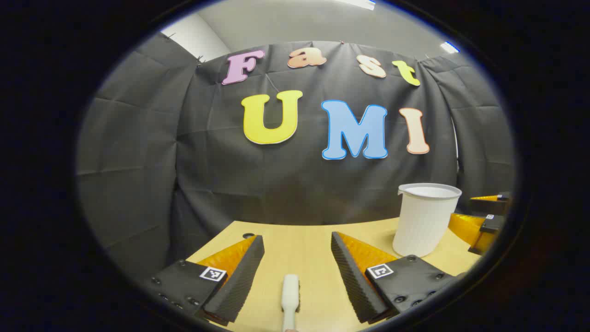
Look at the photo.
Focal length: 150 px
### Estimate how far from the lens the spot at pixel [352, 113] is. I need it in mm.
482 mm

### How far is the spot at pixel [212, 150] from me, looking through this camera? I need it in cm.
53.3 cm

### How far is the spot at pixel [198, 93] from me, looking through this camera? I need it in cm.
54.4 cm

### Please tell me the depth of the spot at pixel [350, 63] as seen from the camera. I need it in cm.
47.9 cm

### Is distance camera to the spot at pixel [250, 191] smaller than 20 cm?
no

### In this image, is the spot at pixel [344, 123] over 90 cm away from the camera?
no

